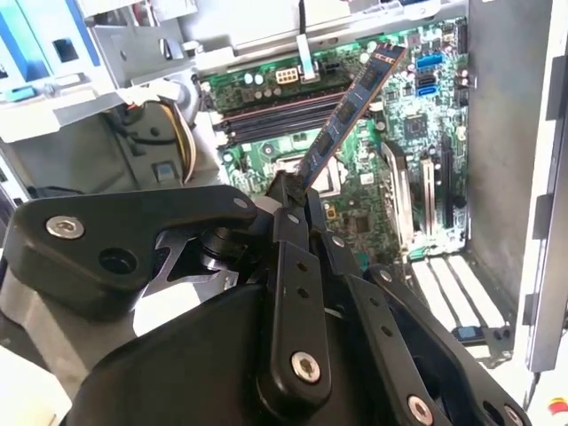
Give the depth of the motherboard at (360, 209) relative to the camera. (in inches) Its depth is about 15.2 in.
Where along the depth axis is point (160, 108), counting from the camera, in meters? I'd estimate 0.356 m.
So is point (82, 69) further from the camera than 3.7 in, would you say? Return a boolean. true
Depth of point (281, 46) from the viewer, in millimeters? 326 mm from the camera.
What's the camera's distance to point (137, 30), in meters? I'd estimate 0.236 m.
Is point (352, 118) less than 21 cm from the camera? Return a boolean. true
